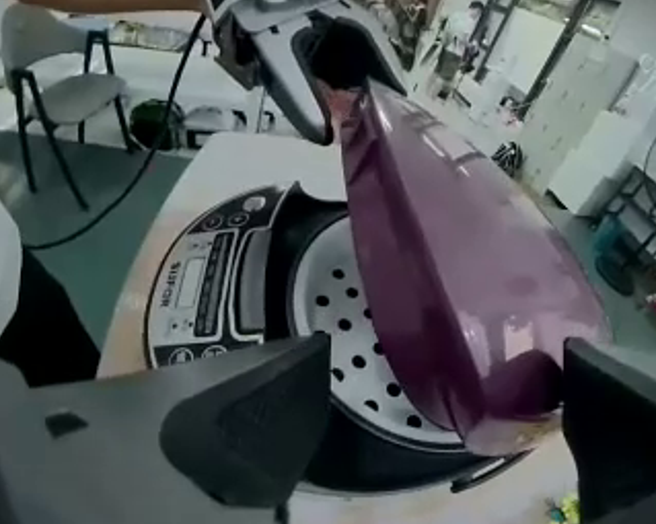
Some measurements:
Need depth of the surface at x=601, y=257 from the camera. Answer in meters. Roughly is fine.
about 1.91 m

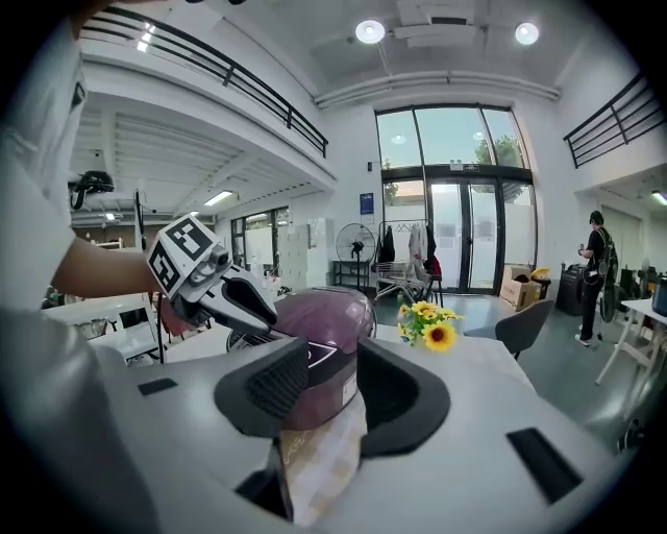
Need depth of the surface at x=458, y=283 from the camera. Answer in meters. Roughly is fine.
about 2.89 m

